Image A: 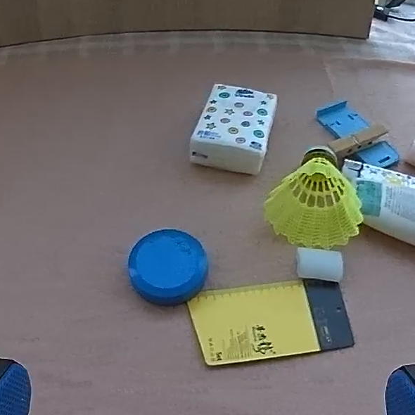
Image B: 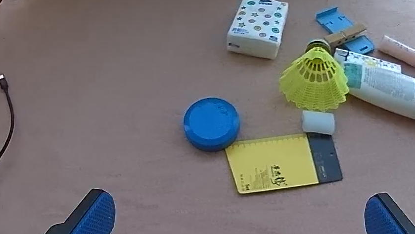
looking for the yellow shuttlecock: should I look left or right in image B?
right

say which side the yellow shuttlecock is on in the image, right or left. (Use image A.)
right

